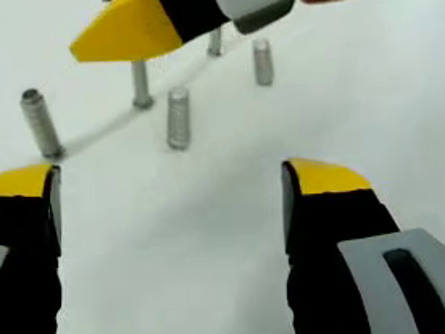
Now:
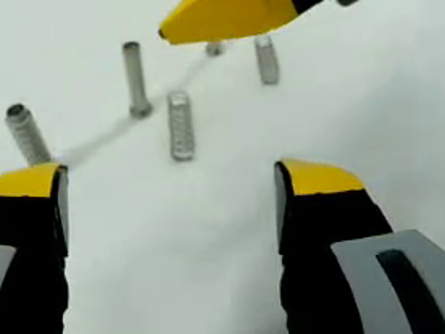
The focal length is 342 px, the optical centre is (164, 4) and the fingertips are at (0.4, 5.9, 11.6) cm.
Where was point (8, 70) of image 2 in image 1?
[18, 66]
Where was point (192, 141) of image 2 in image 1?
[188, 133]
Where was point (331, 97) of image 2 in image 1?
[322, 99]
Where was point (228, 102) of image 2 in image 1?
[224, 99]
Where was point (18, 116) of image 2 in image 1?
[32, 100]
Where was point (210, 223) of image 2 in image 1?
[201, 207]
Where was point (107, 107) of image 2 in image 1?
[113, 98]
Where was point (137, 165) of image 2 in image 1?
[137, 152]
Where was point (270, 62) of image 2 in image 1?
[265, 65]
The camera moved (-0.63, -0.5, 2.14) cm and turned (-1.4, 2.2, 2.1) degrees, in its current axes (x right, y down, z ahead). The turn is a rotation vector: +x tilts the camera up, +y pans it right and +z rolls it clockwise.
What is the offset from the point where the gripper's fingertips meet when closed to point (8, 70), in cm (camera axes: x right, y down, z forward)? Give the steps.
In image 1: (18, 66)
Lens distortion: too large to triangulate
Estimated depth ≈ 28.6 cm
Right of the camera ≈ -14.2 cm
Down from the camera ≈ 6.0 cm
Offset = (right, down, depth) - fingertips = (-14.2, 6.0, 28.6) - (0.4, 5.9, 11.6) = (-14.6, 0.1, 17.0) cm
Would closing now pinch that exact spot? no
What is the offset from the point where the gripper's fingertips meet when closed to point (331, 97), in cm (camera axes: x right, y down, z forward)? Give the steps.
In image 1: (322, 99)
Lens distortion: large, but it mostly cancels out here
Without the rotation = (322, 99) rotated by (1.4, -2.2, -2.1) degrees = (309, 83)
Shift in x = 309 - 331 = -22 px
Pixels from centre = 309 - 164 = 145 px
Depth = (focal length · move right - pixels from centre · move ahead) / shift = (342 · (-0.63) - 145 · 2.14) / (-22) = (-215.46 - 310.3) / (-22) = -525.76 / (-22) = 23.9 cm
Right of the camera ≈ 13.1 cm
Down from the camera ≈ 7.3 cm
Offset = (right, down, depth) - fingertips = (13.1, 7.3, 23.9) - (0.4, 5.9, 11.6) = (12.7, 1.4, 12.3) cm
Would closing now pinch that exact spot? no
